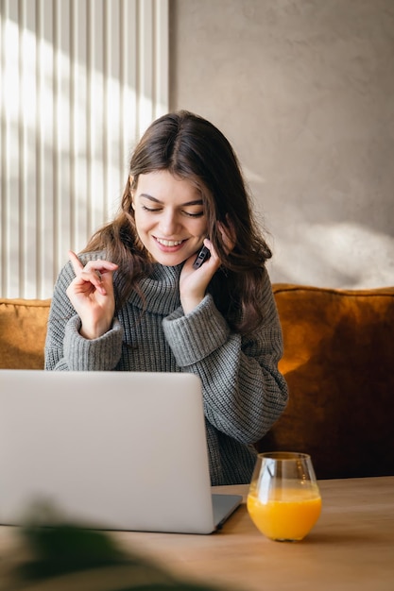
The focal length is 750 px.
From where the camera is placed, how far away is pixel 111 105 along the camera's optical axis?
9.01 feet

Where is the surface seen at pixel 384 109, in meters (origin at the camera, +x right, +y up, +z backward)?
(0.75, 0.75, -3.01)

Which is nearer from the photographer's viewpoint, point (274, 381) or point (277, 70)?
point (274, 381)

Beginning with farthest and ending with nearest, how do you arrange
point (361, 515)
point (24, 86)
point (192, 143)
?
point (24, 86) → point (192, 143) → point (361, 515)

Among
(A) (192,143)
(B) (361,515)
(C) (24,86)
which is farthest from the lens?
(C) (24,86)

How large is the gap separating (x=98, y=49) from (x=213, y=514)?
2.18 m

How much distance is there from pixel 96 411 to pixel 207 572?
0.22 meters

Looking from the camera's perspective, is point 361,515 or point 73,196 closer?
point 361,515

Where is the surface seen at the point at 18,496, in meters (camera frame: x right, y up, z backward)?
(-0.22, -0.24, -0.92)

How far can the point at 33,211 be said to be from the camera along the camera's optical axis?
2691mm

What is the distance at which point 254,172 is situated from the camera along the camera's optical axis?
289 centimetres

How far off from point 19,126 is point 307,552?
219 centimetres

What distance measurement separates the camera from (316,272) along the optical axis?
2.95 m

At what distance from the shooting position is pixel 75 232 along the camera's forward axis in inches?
108

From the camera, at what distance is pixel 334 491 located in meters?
1.16

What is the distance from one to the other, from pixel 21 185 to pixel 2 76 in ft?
1.26

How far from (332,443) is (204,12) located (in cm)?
169

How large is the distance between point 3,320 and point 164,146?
0.68 meters

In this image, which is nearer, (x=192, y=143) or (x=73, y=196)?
(x=192, y=143)

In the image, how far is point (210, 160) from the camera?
1.57 m

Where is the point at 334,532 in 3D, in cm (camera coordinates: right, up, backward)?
(17, -29, -91)

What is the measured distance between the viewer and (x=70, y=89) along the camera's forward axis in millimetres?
2705

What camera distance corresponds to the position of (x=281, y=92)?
290 centimetres
